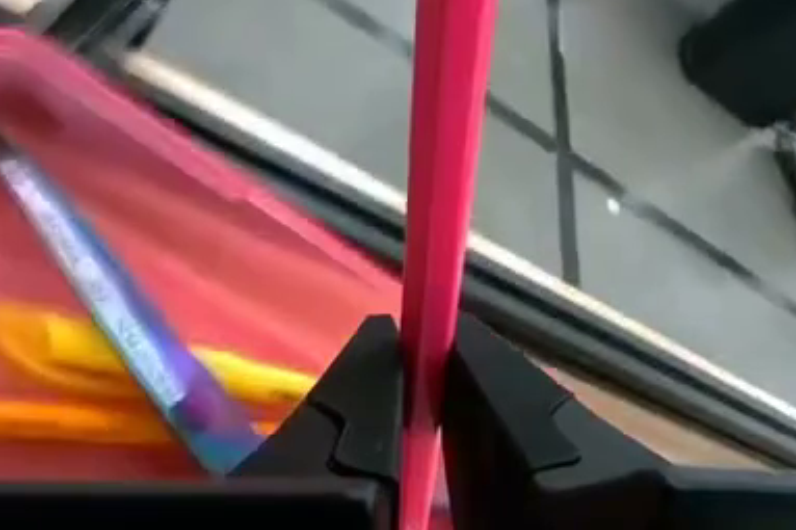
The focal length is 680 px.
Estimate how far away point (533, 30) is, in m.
2.453
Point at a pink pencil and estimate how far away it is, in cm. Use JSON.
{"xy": [452, 100], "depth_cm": 7.1}
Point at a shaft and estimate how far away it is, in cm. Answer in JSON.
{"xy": [425, 321], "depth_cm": 8.8}
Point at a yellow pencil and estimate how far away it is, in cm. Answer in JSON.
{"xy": [73, 343], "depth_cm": 15.7}
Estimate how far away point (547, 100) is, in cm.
228.9
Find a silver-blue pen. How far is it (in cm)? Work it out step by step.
Position in the image: (98, 277)
Opposite edges: (91, 313), (133, 279)
Apparent size = √((133 - 91)² + (313 - 279)²) = 54 px
True size ≈ 1.3 cm
Distance from the camera = focal length × true size / apparent size = 680 × 1.3 / 54 = 16.4 cm
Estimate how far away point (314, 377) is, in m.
0.191
